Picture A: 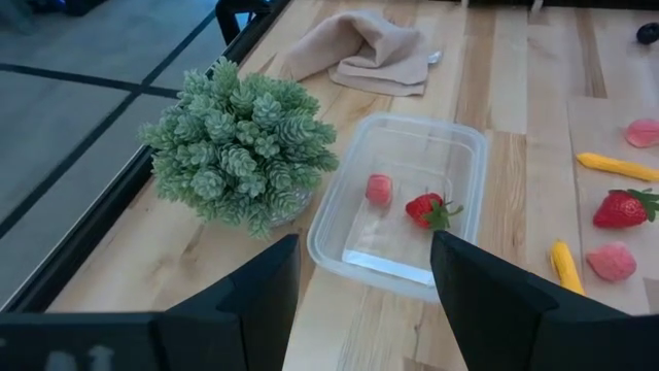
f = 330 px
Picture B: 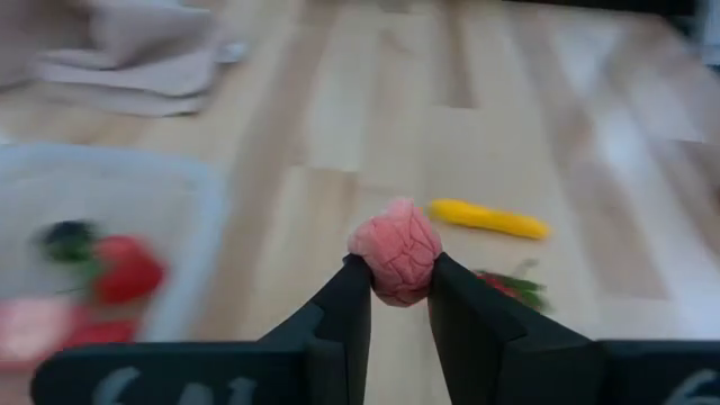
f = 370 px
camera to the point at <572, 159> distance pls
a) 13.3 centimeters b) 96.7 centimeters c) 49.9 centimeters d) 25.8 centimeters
d
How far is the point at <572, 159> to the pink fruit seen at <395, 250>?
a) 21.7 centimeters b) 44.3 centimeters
a
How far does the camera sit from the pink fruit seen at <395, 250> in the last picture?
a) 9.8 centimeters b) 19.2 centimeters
a
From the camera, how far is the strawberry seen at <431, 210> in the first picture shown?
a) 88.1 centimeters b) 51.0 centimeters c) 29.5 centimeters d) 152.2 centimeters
c
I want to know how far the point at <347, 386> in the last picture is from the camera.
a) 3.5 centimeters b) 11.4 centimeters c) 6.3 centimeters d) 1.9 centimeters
c
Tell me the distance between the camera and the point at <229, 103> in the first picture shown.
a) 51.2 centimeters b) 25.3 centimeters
b
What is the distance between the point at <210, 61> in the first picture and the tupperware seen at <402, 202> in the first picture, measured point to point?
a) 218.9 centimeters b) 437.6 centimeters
a
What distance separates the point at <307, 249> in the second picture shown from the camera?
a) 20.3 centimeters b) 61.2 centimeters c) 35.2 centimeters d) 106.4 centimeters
a
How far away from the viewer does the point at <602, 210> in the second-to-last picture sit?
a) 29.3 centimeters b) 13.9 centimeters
a
